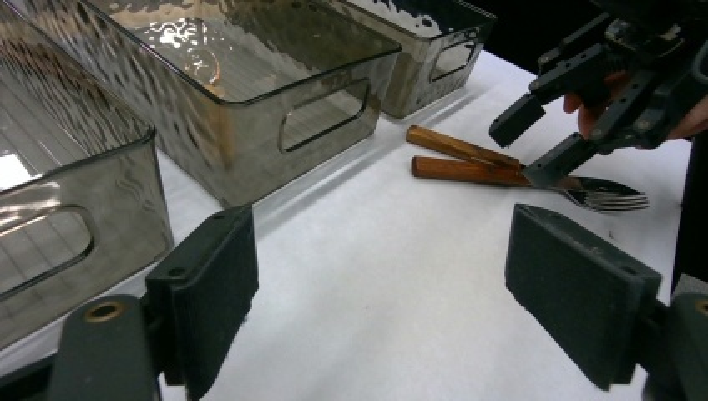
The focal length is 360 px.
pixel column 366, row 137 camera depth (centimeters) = 30.4
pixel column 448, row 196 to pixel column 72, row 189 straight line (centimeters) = 22.7
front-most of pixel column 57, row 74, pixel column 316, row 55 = pixel column 57, row 74
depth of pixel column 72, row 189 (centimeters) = 12.8
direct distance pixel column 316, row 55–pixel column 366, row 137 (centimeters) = 8.8
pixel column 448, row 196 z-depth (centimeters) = 27.6
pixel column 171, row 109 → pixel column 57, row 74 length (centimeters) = 5.8
